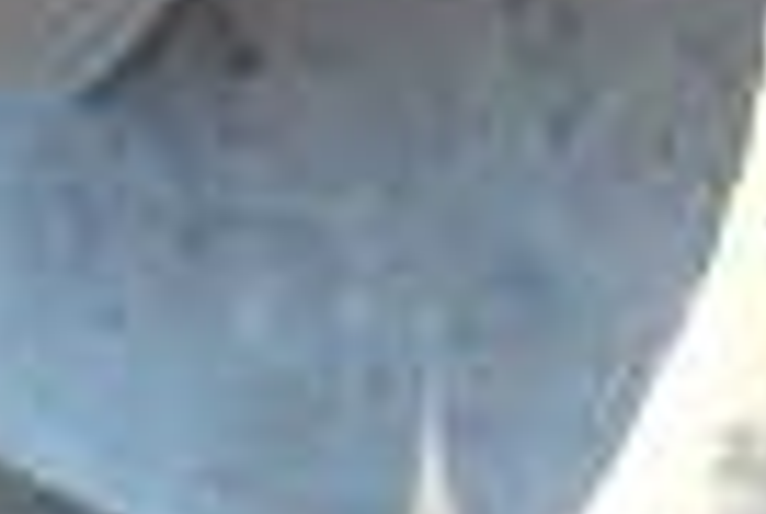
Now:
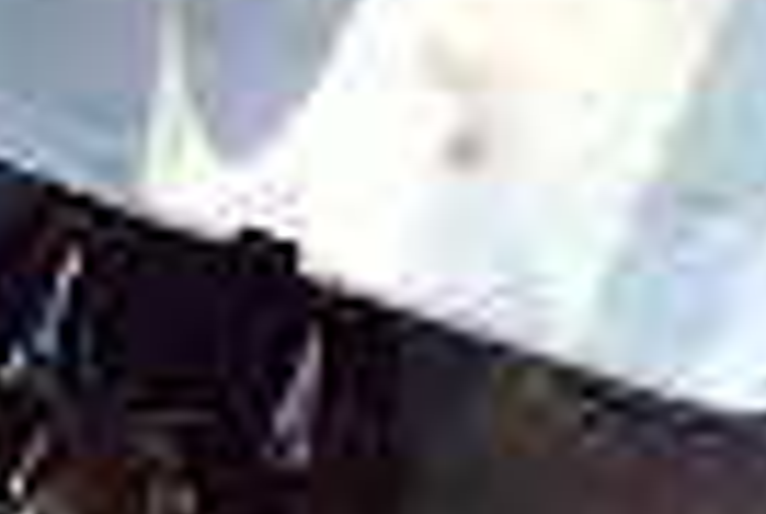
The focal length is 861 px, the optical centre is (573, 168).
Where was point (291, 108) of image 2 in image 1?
[570, 512]
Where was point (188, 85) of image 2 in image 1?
[451, 492]
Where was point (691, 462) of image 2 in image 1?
out of view
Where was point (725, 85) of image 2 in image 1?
out of view
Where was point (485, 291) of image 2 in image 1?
out of view
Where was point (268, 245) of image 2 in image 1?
out of view
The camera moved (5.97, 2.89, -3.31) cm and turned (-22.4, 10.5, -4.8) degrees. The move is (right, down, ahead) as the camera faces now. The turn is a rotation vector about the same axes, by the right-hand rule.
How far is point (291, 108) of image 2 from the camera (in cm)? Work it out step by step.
Match in image 1: (570, 512)
Lens distortion: too large to triangulate
Depth by eye ≈ 39.9 cm
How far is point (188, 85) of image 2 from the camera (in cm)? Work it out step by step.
Match in image 1: (451, 492)
Lens distortion: too large to triangulate
Depth by eye ≈ 38.5 cm
